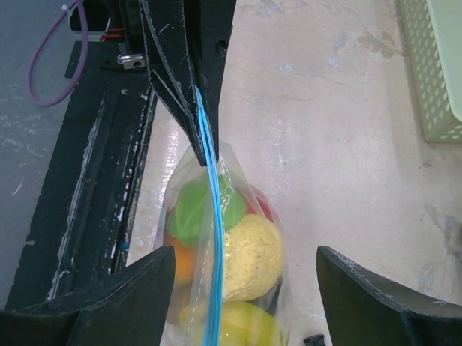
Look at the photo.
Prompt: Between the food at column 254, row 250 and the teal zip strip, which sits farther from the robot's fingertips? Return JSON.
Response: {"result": "food"}

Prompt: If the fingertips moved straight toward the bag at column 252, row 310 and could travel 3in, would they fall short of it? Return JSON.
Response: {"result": true}

